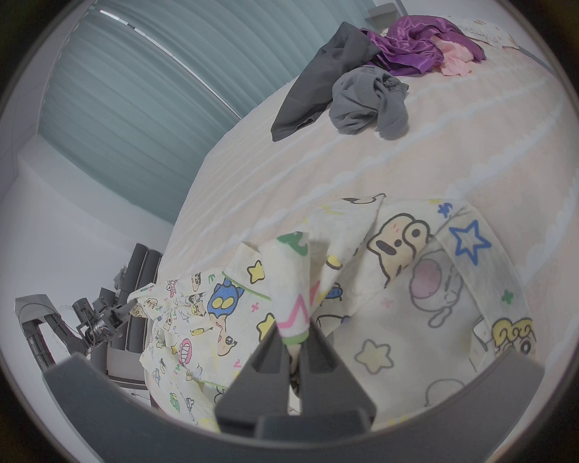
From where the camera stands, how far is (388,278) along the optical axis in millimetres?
89

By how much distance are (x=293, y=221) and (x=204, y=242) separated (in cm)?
22.2

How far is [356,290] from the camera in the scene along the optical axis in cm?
9.7

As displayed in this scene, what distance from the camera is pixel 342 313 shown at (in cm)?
9.8

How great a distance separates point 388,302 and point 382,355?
0.03 metres

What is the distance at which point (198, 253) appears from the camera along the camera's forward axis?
29.5 centimetres

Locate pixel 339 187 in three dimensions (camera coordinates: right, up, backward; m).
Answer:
(0.051, 0.046, -0.154)

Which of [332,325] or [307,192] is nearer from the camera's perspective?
[332,325]

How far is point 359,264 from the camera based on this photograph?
9.8 centimetres

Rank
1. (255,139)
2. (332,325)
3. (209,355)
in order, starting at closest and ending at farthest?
1. (332,325)
2. (209,355)
3. (255,139)

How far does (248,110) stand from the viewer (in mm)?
1097

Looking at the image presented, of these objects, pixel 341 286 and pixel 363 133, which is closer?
pixel 341 286

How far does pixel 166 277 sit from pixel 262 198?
42.1 centimetres

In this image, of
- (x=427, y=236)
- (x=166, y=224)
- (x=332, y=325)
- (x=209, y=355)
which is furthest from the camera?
(x=166, y=224)

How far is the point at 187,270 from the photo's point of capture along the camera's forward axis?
0.986ft

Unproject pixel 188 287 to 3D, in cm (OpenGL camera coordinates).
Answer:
(-19.0, -10.5, -25.4)

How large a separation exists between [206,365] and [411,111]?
400 mm

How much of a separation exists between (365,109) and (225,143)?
0.85 m

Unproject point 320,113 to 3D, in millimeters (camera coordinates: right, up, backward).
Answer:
(61, 232, -257)

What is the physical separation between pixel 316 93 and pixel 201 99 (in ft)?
4.43

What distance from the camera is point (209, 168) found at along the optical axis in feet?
2.27

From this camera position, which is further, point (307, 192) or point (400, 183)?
point (307, 192)

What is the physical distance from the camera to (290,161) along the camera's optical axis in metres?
0.24
